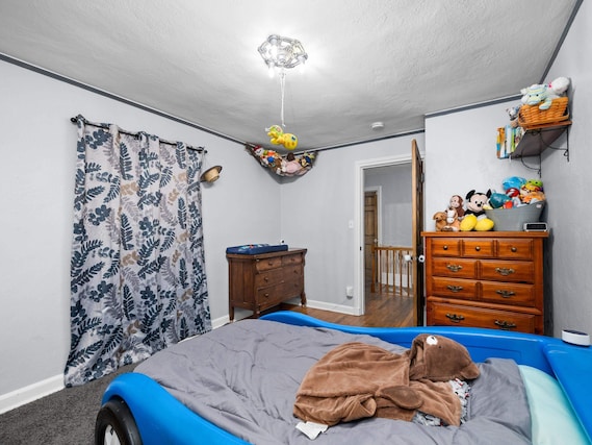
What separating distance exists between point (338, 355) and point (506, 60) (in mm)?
2191

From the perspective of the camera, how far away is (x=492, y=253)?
180cm

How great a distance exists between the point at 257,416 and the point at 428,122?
2.75m

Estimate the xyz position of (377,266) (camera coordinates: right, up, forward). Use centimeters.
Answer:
(162, -86, 497)

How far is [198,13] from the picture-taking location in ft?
4.56

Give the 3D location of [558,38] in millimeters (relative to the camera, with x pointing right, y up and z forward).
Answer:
(1575, 1103, 1445)

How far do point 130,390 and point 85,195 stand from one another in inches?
66.9

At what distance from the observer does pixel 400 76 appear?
1.90 meters

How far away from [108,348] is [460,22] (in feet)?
10.9

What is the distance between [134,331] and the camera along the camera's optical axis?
7.74 feet

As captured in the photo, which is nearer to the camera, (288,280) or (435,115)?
(435,115)

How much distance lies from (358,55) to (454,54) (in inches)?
25.0

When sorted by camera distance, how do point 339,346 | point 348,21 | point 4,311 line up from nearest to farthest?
1. point 339,346
2. point 348,21
3. point 4,311

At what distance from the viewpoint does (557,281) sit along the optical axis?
159 cm

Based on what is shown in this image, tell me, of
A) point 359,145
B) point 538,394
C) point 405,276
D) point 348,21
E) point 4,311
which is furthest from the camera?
point 405,276

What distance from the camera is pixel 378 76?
1.91 metres

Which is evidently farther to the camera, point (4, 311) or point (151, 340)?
point (151, 340)

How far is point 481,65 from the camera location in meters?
1.74

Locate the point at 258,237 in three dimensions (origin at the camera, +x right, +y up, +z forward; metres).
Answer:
(-0.52, -0.21, 3.68)

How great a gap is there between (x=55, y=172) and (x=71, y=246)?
0.56 meters

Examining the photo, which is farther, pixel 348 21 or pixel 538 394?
pixel 348 21

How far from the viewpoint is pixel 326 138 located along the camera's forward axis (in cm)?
331

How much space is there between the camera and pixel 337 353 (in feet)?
3.64
